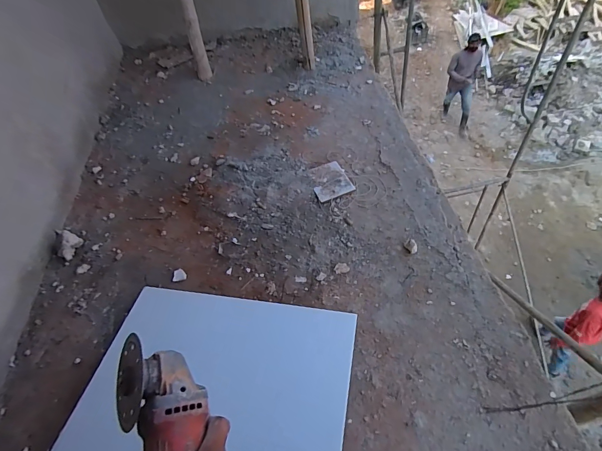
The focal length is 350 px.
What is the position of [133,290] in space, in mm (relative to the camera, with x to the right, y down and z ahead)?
(-399, 156, 877)

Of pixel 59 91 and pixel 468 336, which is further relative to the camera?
pixel 59 91

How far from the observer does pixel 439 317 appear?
0.73m

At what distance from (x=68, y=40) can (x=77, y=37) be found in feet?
0.21

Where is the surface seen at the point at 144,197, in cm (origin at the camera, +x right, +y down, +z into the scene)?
(-46.5, -8.3, 108.9)

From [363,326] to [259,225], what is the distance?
38.1 centimetres

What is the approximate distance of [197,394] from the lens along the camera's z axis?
1.299 ft

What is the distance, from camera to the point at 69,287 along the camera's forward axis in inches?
36.50

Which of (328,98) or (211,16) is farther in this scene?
(211,16)

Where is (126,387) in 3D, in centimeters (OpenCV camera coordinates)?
(-18.9, 17.6, 39.7)

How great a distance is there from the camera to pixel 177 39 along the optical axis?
5.563 ft

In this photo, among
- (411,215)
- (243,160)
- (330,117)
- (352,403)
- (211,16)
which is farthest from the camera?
(211,16)

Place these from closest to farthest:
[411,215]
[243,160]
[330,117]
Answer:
[411,215] → [243,160] → [330,117]

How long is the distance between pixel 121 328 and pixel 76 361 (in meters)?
0.12

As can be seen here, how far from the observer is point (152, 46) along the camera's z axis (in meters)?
1.69

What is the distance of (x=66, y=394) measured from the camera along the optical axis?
765 millimetres

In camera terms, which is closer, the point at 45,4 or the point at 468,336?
the point at 468,336

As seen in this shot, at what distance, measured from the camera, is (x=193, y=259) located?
91.4 centimetres

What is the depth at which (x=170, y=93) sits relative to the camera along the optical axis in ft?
4.65

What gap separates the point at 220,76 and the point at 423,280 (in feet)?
3.87

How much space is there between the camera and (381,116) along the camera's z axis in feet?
3.93

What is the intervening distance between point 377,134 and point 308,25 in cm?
55.6

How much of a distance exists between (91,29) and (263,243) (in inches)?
47.42
